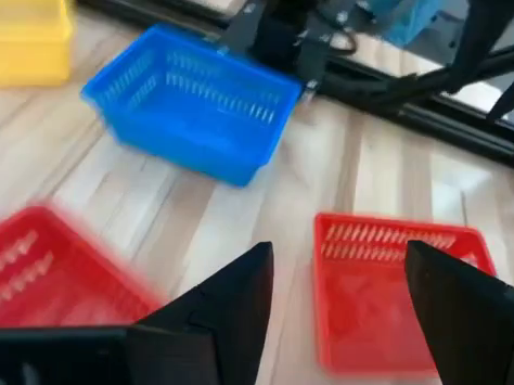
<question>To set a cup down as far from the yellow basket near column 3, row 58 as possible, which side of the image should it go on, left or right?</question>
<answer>Right</answer>
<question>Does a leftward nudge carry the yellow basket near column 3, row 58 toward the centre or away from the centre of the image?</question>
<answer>Away from the centre</answer>
